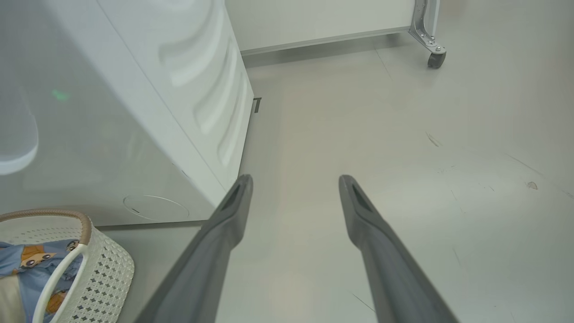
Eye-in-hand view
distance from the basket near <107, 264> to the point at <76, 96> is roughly 28.6 centimetres
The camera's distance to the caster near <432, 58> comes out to 72.3 centimetres.
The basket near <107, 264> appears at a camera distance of 36.9 centimetres.
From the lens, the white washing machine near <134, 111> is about 24.7 centimetres away.
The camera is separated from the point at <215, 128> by 44.5 centimetres.
